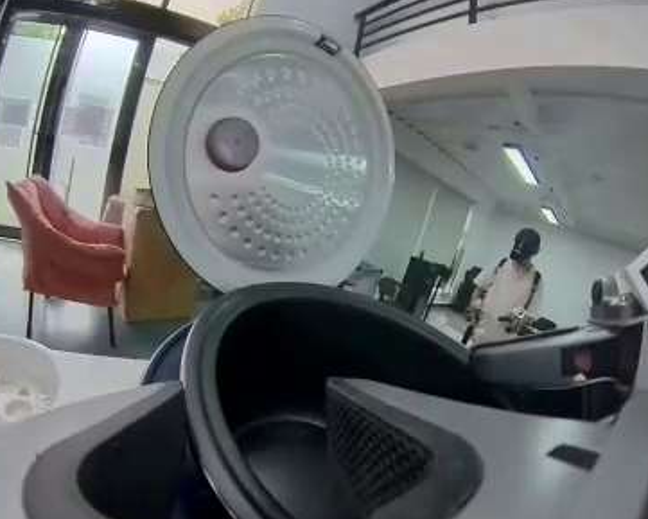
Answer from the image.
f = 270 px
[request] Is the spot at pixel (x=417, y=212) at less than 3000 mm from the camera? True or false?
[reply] False.
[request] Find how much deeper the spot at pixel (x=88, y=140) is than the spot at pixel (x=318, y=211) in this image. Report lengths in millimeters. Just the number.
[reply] 1569
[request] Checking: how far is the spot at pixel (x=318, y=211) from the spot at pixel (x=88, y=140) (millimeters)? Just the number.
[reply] 2938
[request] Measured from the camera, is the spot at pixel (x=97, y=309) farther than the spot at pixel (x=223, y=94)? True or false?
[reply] True.
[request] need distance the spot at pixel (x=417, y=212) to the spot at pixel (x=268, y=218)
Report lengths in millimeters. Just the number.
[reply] 4686
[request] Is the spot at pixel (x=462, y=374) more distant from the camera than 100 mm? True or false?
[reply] True.
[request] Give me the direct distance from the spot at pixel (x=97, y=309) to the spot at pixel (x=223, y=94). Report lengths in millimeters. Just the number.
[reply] 1997
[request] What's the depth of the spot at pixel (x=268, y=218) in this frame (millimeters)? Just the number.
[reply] 240
